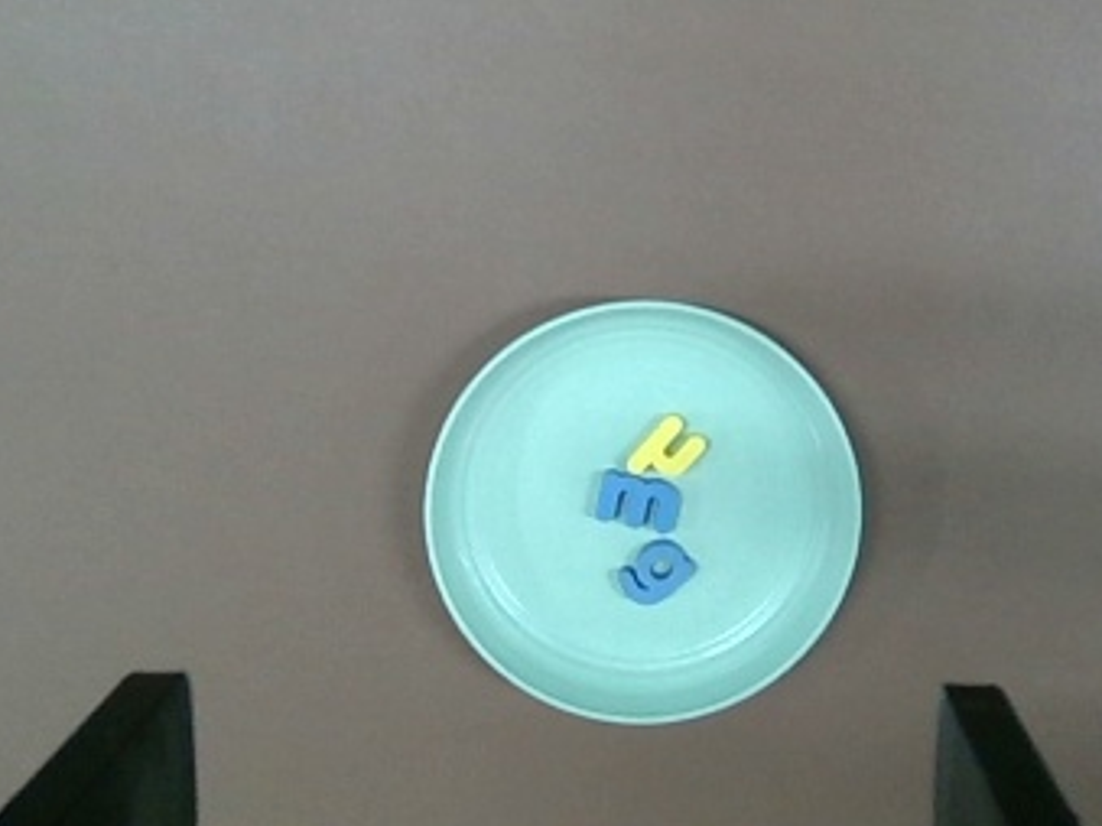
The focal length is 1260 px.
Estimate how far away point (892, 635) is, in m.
0.613
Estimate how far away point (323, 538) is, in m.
0.600
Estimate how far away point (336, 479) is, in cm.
59.7
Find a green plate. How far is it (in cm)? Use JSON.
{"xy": [492, 583], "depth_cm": 59.4}
